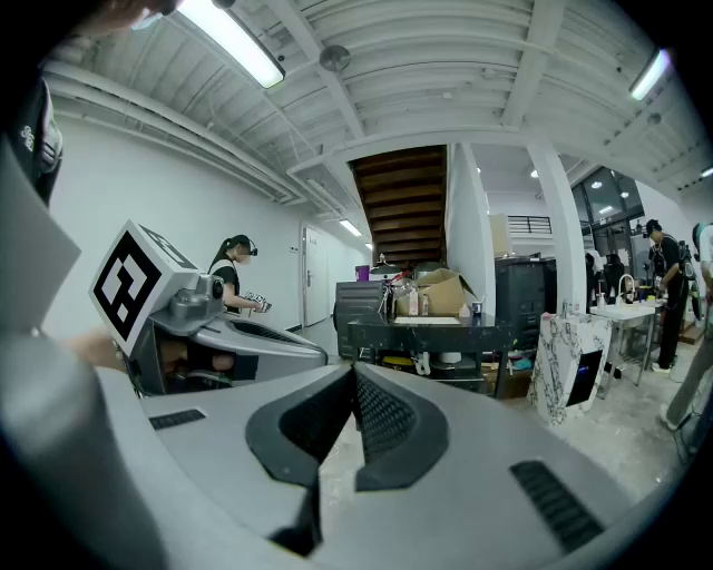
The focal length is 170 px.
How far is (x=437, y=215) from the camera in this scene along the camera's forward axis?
255.2cm

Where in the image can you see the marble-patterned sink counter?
(562, 374)

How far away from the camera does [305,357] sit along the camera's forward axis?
0.390 feet

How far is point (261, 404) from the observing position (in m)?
0.055

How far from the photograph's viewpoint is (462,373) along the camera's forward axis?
115.1 cm

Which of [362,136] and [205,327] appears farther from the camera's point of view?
[362,136]

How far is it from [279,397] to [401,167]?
2.619m

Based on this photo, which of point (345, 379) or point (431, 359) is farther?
point (431, 359)

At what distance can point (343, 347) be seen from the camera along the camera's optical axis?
1.723 m

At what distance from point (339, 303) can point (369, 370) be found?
166.5cm

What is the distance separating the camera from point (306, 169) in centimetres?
208.4

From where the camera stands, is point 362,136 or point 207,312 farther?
point 362,136

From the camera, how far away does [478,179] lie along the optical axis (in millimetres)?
1367

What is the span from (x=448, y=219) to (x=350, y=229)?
225.1 centimetres

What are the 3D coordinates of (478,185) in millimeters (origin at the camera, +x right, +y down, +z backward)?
(1241, -993, -1370)

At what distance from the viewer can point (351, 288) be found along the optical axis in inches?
66.77

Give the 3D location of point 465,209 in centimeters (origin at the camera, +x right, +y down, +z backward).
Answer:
(132.8, -89.1, -178.4)

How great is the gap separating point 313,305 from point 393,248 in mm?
2010
